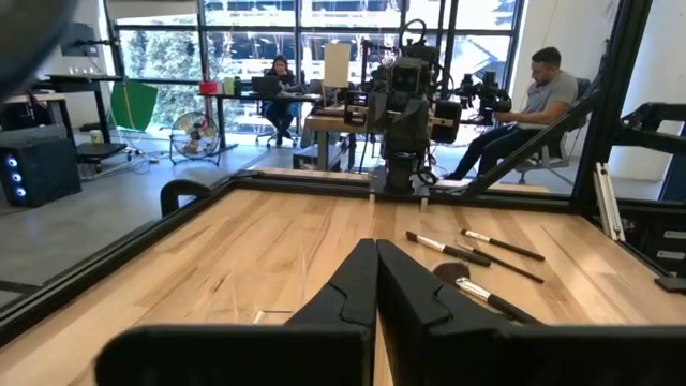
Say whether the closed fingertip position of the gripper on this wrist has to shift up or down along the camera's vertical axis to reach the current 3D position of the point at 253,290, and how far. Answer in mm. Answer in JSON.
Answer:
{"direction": "down", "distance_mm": 98}

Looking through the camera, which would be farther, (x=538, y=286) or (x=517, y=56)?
(x=517, y=56)

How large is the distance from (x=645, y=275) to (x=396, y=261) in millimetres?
576

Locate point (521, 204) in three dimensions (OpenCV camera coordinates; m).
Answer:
(0.361, 0.016, 0.709)

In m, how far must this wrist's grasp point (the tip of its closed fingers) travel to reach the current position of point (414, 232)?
0.51

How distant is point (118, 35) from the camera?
14.204 ft

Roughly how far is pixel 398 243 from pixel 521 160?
32.5cm

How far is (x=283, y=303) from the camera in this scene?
407 millimetres

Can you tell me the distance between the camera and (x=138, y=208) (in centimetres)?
295.9

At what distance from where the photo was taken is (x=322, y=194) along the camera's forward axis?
2.548 ft

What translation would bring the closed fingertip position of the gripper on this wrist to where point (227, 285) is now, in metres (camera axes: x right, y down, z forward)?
(-0.159, 0.094, 0.330)

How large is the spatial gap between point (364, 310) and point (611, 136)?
0.76 meters

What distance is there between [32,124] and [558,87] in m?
4.58

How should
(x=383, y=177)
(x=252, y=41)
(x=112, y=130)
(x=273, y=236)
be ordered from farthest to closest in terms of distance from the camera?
(x=112, y=130), (x=252, y=41), (x=383, y=177), (x=273, y=236)

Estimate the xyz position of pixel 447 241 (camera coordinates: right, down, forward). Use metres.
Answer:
(0.167, 0.074, 0.569)

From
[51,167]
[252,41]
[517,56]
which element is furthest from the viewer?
[252,41]

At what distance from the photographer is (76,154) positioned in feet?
11.51

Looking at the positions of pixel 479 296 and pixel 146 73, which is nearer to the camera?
pixel 479 296

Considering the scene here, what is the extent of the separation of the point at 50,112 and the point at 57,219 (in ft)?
4.49

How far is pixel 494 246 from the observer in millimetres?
560

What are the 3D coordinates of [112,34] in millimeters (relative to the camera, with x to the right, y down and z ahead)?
(-2842, -1971, 4185)

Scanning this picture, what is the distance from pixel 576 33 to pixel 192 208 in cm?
432.8

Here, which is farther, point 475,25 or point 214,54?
point 214,54

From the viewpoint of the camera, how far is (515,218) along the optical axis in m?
0.67

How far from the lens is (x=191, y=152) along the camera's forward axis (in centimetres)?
420.5

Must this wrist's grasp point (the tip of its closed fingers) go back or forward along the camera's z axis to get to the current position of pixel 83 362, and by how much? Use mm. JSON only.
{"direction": "forward", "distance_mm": 208}

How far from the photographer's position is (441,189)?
75.8cm
